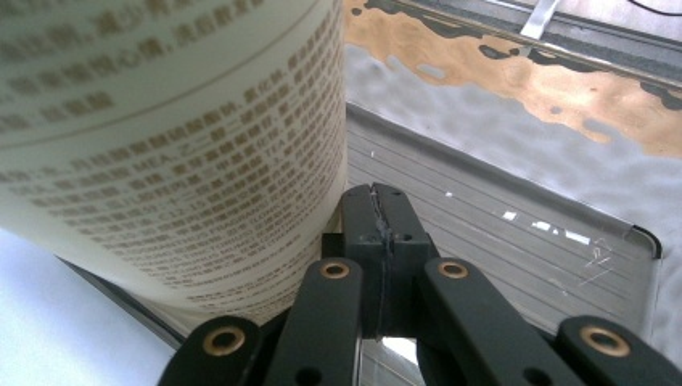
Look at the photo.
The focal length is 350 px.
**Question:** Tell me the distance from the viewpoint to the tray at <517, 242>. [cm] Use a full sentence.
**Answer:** In this image, the depth of the tray at <517, 242> is roughly 17.3 cm.

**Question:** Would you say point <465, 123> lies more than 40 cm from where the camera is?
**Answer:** no

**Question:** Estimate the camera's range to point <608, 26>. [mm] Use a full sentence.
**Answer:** Point <608, 26> lies at roughly 1234 mm from the camera.

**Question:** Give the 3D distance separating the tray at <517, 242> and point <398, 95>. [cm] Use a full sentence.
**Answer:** Between the tray at <517, 242> and point <398, 95>, the distance is 9.9 cm.

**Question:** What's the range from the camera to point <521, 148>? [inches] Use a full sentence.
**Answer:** In this image, the depth of point <521, 148> is roughly 6.9 in.

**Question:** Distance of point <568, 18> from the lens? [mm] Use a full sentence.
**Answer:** Point <568, 18> sits 1262 mm from the camera.

